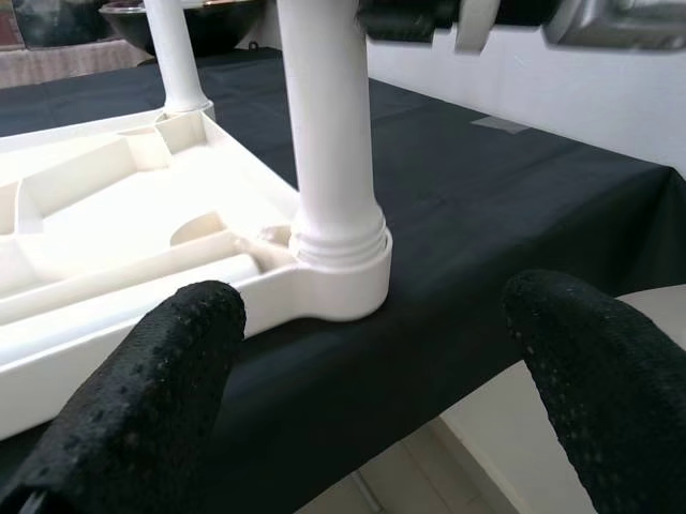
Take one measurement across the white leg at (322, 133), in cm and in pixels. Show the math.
Actual size: about 3.6 cm
Opposite edges: (292, 135), (370, 130)
Apparent size = sqrt((370 - 292)^2 + (135 - 130)^2) = 78 px
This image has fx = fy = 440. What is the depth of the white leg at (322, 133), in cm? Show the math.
Distance from the camera = focal length * actual size / apparent size = 440 * 3.6 / 78 = 20.3 cm
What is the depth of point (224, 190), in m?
0.362
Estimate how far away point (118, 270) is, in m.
0.230
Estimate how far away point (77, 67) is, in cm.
107.1
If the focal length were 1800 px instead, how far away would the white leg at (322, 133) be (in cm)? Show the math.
Distance from the camera = focal length * actual size / apparent size = 1800 * 3.6 / 78 = 83.1 cm
